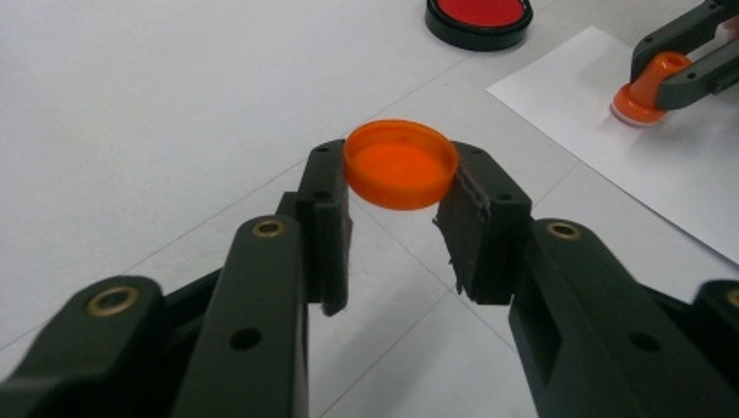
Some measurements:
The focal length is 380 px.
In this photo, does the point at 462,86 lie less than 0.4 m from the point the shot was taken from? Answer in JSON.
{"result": true}

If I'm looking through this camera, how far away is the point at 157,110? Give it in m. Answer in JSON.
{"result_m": 0.202}

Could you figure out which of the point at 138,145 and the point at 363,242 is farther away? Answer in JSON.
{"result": "point at 138,145"}

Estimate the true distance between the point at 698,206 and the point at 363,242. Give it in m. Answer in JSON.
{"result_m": 0.159}

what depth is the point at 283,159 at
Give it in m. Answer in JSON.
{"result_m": 0.186}

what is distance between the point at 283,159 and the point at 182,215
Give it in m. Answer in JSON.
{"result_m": 0.053}

